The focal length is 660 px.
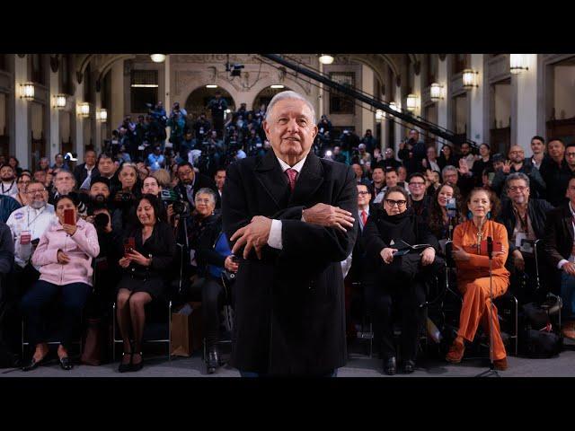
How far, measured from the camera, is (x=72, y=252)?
5.55 metres

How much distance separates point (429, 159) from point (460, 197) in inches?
219

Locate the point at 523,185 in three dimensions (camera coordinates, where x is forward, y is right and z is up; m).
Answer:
(6.18, 2.19, 0.28)

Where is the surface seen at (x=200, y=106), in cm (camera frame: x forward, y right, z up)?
(3291, -429, 540)

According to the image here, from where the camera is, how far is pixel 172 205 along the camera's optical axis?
6305 mm

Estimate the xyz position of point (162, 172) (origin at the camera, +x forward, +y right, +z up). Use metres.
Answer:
(7.57, -1.43, 0.49)

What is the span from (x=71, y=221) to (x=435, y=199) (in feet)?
11.0

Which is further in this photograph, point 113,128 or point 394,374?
point 113,128

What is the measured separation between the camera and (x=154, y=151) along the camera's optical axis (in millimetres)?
12641

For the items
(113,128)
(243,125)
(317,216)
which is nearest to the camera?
(317,216)

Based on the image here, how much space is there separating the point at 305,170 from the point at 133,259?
12.0 feet

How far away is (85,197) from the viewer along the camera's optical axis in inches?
263

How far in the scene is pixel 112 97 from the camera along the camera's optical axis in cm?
2931

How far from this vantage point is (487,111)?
592 inches

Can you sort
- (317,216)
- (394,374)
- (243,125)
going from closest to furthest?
(317,216), (394,374), (243,125)

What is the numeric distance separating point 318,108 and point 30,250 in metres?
25.6

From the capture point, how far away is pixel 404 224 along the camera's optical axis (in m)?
5.55

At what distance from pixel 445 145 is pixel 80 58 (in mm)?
14762

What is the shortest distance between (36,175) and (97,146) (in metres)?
16.8

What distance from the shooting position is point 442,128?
17953 mm

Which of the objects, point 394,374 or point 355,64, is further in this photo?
point 355,64

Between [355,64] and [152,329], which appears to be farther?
[355,64]

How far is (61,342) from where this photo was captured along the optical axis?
5.30 m
